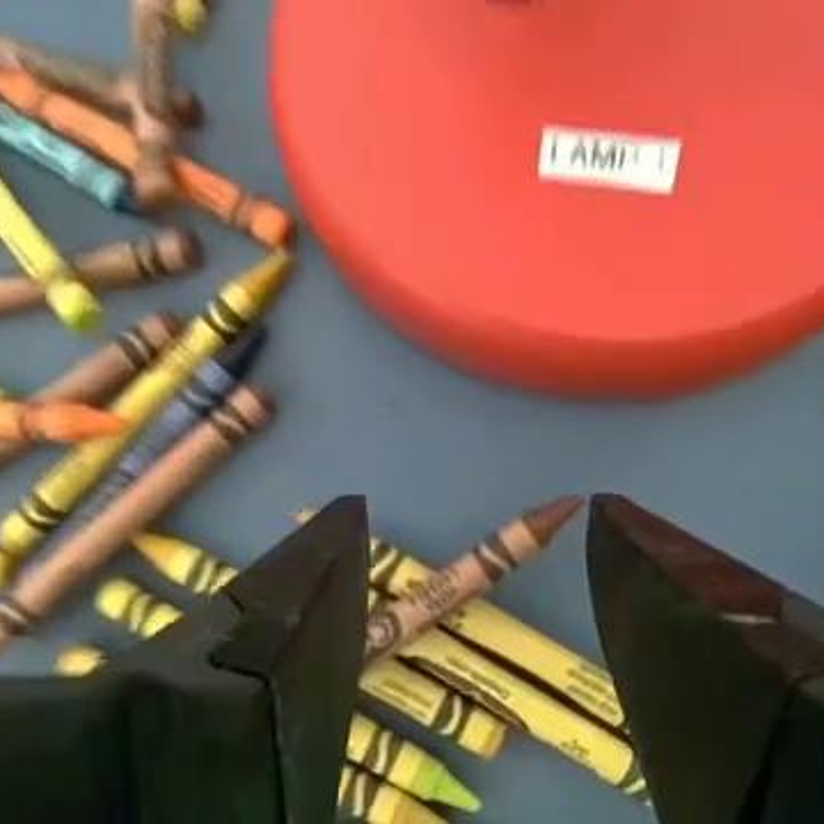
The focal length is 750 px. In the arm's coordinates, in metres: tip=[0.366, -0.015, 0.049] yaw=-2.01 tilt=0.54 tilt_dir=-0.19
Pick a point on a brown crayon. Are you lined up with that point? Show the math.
Brown crayon: pixel (470, 575)
Going straight down, the gripper lands at: (498, 537)
Offset right in the picture ≈ -0.006 m
Offset up in the picture ≈ -0.008 m
Picture right, in the arm's axes = (cos(yaw), sin(yaw)) = (cos(-2.01), sin(-2.01)) = (-0.425, -0.905)
Picture up, in the arm's axes = (-sin(yaw), cos(yaw)) = (0.905, -0.425)
Move = offset right · picture right + offset up · picture up = -0.006 · (-0.425, -0.905) + (-0.008) · (0.905, -0.425) = (-0.005, 0.009) m
New position = tip + move = (0.366, -0.015) + (-0.005, 0.009) = (0.361, -0.006) m
Distance to move = √((-0.005)² + 0.009²) = 0.010 m
Lined up (within 0.02 m)? 0.010 < 0.02, so yes
